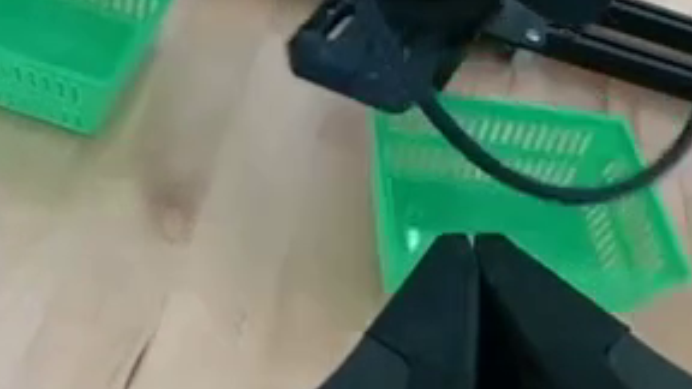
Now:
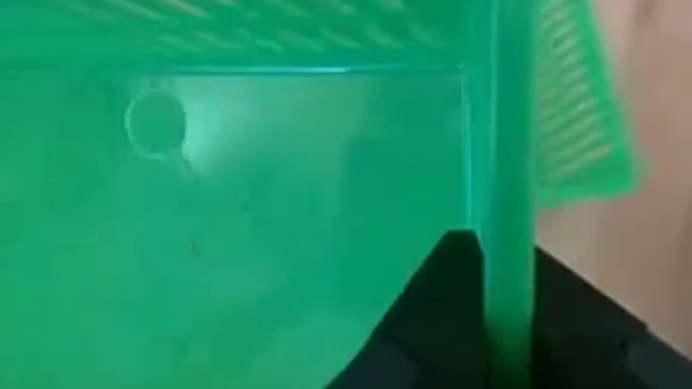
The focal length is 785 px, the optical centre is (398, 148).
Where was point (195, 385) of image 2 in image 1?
out of view
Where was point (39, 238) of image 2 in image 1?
out of view
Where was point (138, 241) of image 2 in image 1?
out of view
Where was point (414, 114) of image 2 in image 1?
hidden
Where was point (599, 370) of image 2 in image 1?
on the gripper
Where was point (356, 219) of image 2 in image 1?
out of view
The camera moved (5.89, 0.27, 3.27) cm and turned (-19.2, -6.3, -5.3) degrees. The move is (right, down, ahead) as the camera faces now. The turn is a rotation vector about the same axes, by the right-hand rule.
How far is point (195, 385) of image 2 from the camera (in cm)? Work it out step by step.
In image 1: out of view, so can't triangulate
Depth by eye ≈ 17.5 cm
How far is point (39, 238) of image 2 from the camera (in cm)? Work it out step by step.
In image 1: out of view, so can't triangulate
Depth by eye ≈ 18.2 cm
